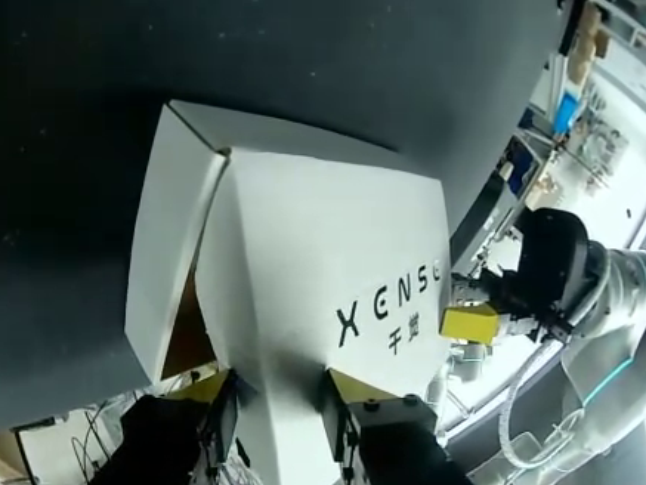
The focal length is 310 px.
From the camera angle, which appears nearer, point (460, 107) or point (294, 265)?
point (294, 265)

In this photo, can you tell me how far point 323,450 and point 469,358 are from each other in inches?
55.71

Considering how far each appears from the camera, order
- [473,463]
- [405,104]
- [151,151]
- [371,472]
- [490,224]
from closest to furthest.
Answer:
[371,472]
[151,151]
[405,104]
[490,224]
[473,463]

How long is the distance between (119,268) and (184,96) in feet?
0.287

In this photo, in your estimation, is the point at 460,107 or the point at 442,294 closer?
the point at 442,294

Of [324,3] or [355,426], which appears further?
[324,3]

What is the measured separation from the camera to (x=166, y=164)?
3.91 inches

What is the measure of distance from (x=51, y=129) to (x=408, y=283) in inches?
7.37

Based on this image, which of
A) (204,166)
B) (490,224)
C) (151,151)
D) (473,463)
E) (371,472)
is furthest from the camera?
(473,463)

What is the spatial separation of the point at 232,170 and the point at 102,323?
12.7 cm

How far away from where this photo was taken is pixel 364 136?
208 millimetres

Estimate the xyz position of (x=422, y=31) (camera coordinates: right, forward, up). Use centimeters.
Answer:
(7.4, 17.4, 14.7)

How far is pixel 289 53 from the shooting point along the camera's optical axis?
0.410 ft

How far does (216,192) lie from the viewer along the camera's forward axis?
3.49 inches

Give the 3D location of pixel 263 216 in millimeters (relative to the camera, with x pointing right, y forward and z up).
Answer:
(-18, 93, 8)

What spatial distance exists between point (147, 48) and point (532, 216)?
320mm

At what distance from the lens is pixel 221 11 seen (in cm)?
9.0

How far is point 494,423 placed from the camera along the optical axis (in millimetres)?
3498

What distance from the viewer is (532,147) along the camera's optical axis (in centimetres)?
326.6

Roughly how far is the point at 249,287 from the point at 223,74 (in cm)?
8.8

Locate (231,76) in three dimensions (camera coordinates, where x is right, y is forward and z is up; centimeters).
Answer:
(-3.6, 11.4, 7.1)

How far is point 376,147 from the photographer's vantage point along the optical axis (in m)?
0.216

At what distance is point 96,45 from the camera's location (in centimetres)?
6.6
